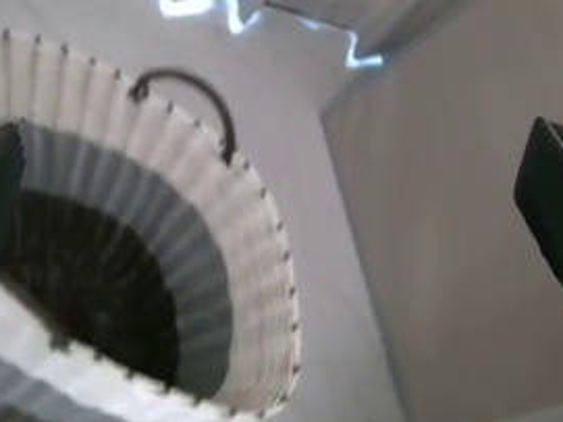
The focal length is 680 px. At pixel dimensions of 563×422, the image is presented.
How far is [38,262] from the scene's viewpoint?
41.32 inches

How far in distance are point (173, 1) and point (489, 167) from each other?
794mm

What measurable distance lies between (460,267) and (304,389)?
1.221 feet

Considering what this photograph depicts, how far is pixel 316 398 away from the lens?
4.189 feet

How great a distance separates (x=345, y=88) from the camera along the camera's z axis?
5.616 ft

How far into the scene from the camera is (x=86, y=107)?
85.4 centimetres

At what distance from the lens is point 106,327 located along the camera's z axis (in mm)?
1048

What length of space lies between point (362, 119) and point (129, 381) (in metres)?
1.031

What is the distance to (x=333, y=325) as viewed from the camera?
137.3cm

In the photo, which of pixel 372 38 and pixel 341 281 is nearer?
pixel 341 281

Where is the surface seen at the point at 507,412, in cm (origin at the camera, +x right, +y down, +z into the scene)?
(38.3, 34.1, 121.5)

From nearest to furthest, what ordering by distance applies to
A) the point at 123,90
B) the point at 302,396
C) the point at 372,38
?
the point at 123,90 < the point at 302,396 < the point at 372,38

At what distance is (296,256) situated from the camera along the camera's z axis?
4.620 feet

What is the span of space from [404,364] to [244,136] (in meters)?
0.573

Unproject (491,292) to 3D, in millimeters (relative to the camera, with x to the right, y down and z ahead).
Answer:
(373, 142, 1263)

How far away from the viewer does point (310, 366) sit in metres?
1.305

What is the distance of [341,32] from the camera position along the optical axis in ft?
5.952

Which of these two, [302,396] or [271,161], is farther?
[271,161]

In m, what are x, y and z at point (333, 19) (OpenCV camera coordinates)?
(0.137, -0.522, 1.811)

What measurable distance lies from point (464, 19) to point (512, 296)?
559 millimetres

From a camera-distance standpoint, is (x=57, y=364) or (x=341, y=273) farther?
(x=341, y=273)

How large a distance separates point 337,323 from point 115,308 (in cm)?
50.2

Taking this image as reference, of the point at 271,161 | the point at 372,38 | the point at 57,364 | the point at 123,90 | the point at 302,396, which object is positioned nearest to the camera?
the point at 57,364
